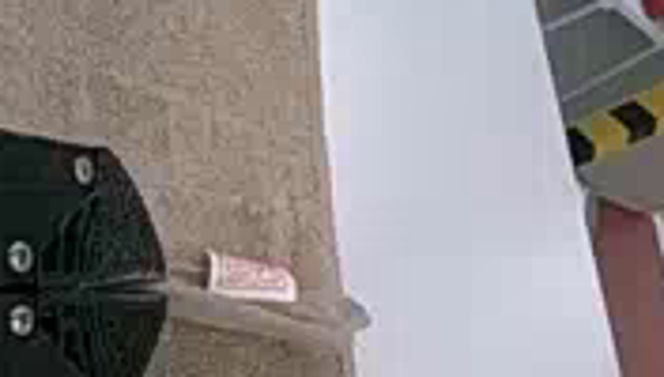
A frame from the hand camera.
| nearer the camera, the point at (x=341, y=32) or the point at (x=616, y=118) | the point at (x=341, y=32) |
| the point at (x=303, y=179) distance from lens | 289 millimetres |
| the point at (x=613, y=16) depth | 2211 millimetres |
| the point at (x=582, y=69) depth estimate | 2263 millimetres |
